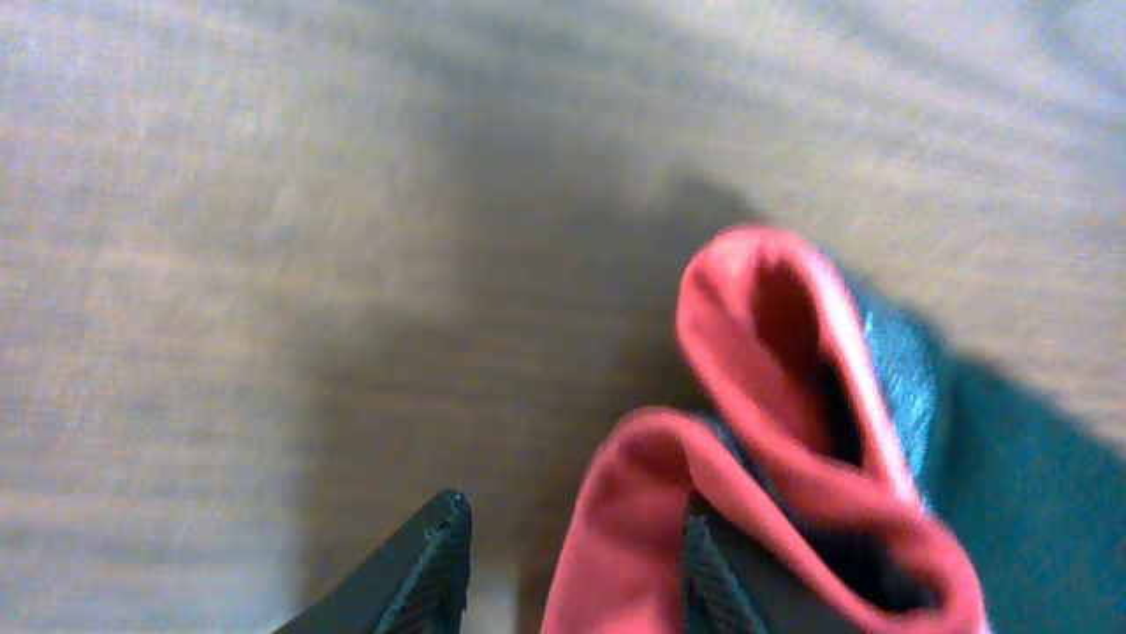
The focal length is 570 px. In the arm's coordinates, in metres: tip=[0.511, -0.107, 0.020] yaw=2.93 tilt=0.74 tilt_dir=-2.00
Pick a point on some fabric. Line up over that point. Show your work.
Fabric: at (767, 319)
Where the gripper would land: (536, 509)
Gap right in the picture ≈ 0.046 m
Gap up in the picture ≈ 0.039 m
Picture right, in the arm's axes = (cos(yaw), sin(yaw)) = (cos(2.93), sin(2.93)) = (-0.978, 0.210)
Picture up, in the arm's axes = (-sin(yaw), cos(yaw)) = (-0.210, -0.978)
Move = gap right × picture right + gap up × picture up = 0.046 × (-0.978, 0.210) + 0.039 × (-0.210, -0.978) = (-0.053, -0.028) m
Goal = tip + move = (0.511, -0.107) + (-0.053, -0.028) = (0.458, -0.135) m
Distance to move = √((-0.053)² + (-0.028)²) = 0.060 m
Lined up before moving (within 0.02 m)? 0.060 ≥ 0.02, so no
